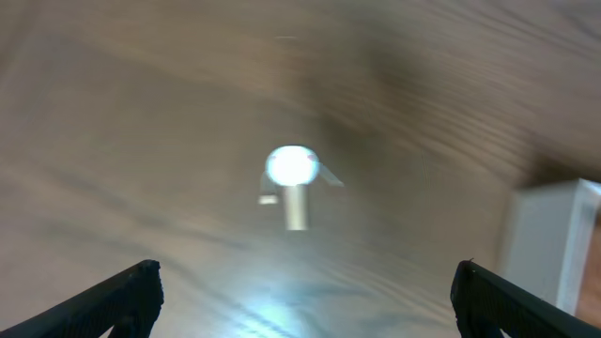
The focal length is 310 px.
Query: What's the depth to pixel (311,66), in meters?
Result: 0.41 m
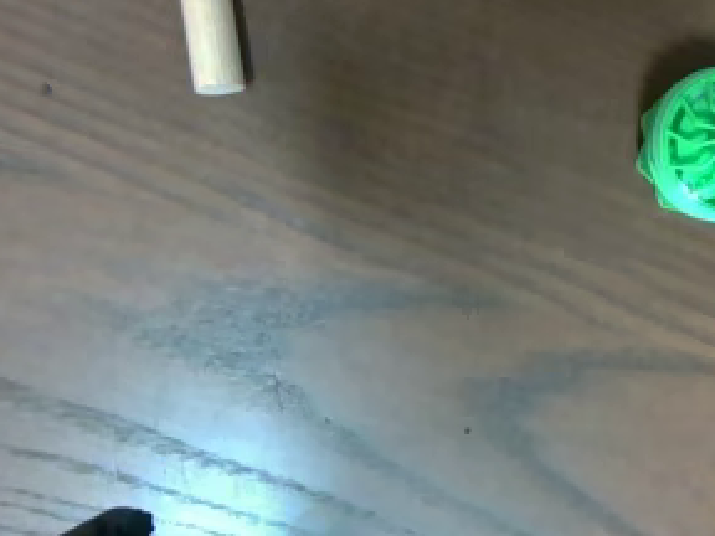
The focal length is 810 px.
Query: What's the depth to pixel (567,495), in meters?
Result: 0.28 m
